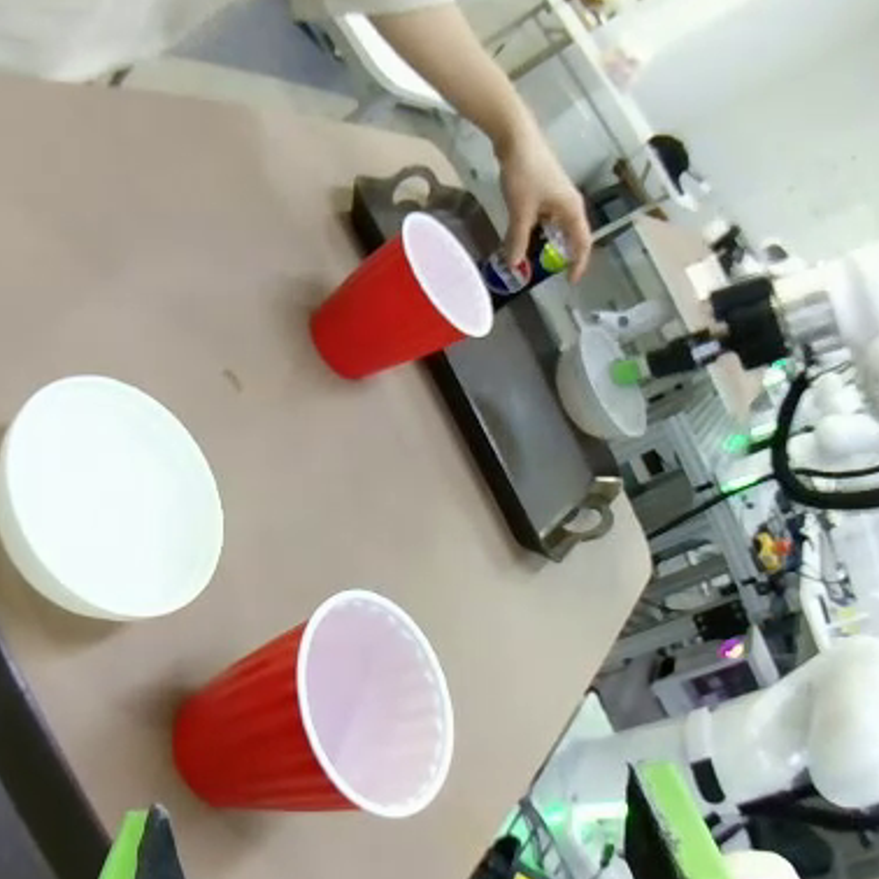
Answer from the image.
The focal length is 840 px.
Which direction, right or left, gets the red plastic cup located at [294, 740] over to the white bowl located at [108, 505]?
left
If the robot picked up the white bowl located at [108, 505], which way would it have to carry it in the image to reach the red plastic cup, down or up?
down
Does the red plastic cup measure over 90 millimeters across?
Yes
